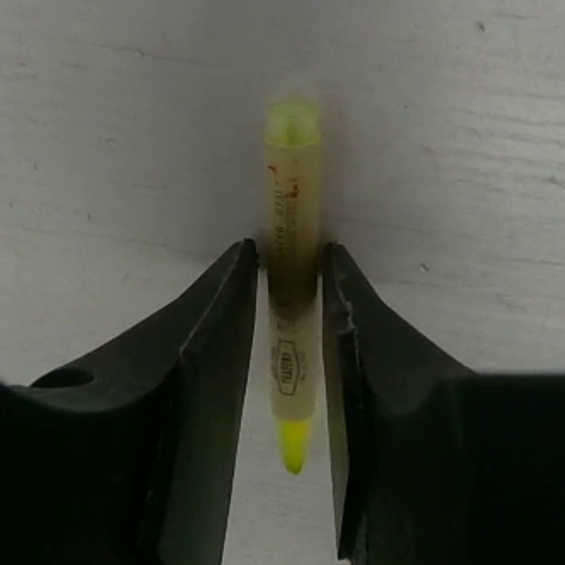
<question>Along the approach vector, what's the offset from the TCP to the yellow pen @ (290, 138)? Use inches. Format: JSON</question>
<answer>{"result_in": 0.3}</answer>
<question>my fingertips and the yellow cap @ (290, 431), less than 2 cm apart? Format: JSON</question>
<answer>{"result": false}</answer>
